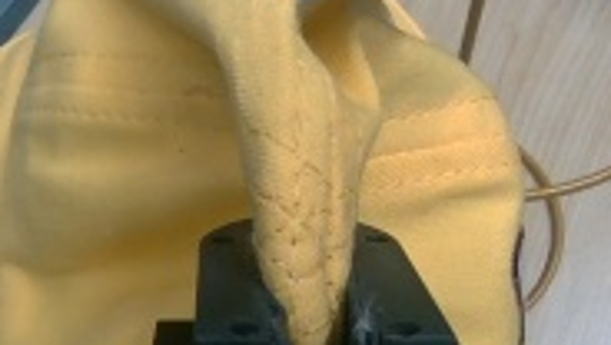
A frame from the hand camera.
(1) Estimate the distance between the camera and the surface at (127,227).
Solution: approx. 156 mm
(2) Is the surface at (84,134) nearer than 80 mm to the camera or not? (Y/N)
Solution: N
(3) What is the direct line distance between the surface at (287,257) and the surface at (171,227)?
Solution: approx. 72 mm
